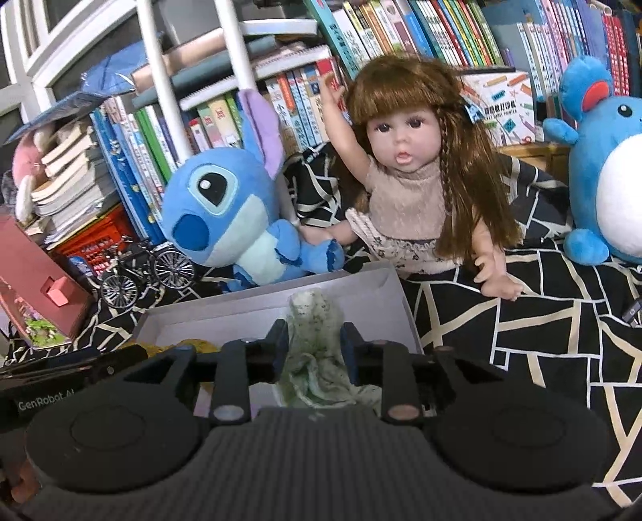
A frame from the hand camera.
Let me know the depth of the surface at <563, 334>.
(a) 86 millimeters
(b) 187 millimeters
(b)
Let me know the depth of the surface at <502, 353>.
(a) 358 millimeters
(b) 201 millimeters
(b)
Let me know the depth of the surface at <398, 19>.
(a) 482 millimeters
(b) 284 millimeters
(b)
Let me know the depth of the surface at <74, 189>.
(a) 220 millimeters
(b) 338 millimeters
(b)
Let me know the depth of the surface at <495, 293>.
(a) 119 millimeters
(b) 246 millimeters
(b)
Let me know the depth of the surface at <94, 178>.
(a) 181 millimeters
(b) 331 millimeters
(b)
